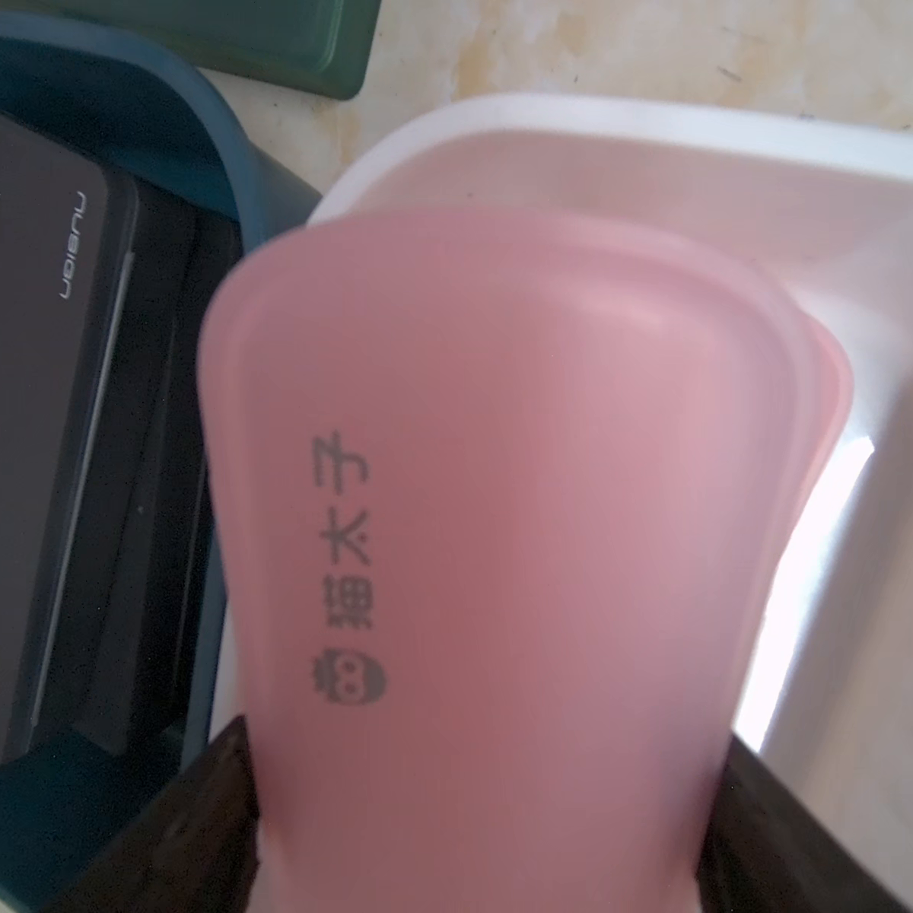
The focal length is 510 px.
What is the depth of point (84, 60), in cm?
12.3
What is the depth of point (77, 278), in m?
0.13
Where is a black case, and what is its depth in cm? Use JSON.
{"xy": [65, 242], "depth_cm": 13.2}
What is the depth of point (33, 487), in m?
0.15
